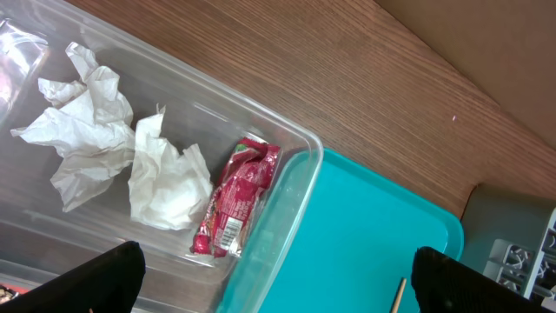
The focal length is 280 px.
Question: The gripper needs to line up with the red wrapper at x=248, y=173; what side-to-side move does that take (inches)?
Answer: 1.3 in left, roughly.

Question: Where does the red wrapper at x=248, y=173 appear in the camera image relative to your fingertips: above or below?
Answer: The red wrapper at x=248, y=173 appears above the fingertips in the camera image.

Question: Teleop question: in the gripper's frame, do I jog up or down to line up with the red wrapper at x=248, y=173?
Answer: It's down.

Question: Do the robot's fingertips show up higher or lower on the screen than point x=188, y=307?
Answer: In the photo, the robot's fingertips appear higher than point x=188, y=307.

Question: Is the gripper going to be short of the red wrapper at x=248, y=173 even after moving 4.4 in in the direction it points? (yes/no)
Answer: yes

